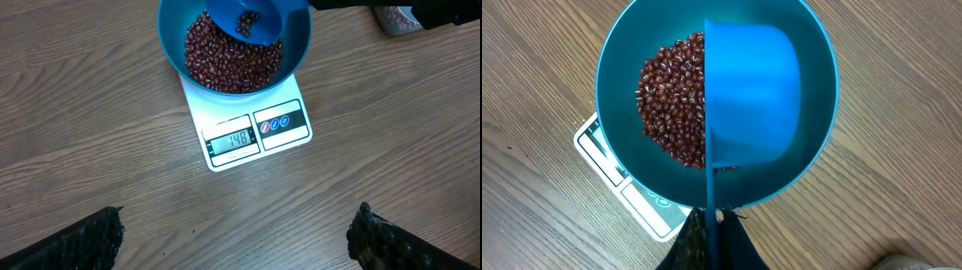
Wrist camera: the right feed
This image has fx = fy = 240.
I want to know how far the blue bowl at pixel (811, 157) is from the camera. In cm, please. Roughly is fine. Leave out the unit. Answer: 16
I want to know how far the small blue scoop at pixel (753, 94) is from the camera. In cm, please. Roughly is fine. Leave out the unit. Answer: 18
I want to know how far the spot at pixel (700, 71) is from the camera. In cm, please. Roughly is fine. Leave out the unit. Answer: 21
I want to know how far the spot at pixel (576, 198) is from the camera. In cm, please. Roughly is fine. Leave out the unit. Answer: 28
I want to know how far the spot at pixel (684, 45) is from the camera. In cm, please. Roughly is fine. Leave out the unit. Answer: 22
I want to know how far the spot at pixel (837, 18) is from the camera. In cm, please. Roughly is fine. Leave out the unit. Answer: 26
